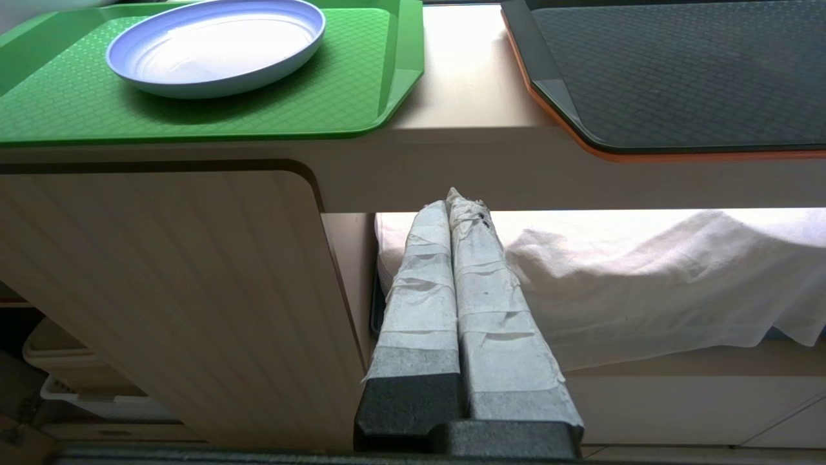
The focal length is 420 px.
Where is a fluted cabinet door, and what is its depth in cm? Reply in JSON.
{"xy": [161, 291], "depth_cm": 49.3}
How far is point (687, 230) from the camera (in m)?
0.600
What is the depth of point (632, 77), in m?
0.348
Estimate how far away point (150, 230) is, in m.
0.410
